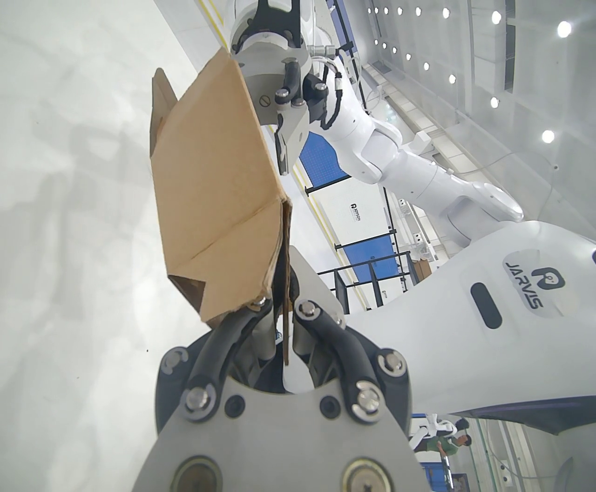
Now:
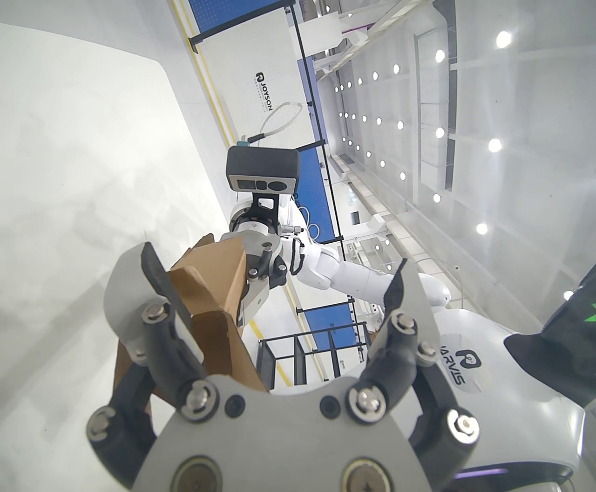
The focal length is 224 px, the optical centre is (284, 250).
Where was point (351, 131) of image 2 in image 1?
[385, 30]
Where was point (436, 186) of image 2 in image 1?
[494, 87]
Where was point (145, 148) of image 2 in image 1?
[132, 70]
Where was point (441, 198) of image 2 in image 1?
[500, 102]
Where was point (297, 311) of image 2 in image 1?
[335, 247]
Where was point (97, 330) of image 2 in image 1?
[118, 274]
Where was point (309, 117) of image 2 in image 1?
[330, 16]
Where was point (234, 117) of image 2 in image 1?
hidden
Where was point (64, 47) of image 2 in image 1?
out of view
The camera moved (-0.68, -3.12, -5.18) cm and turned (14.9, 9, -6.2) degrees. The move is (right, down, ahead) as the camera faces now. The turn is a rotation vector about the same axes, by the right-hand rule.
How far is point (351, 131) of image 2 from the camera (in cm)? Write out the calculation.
In image 1: (385, 30)
Lens distortion: too large to triangulate
Depth ≈ 632.3 cm
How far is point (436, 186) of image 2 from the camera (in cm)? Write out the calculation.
In image 1: (494, 87)
Lens distortion: too large to triangulate
Depth ≈ 443.4 cm
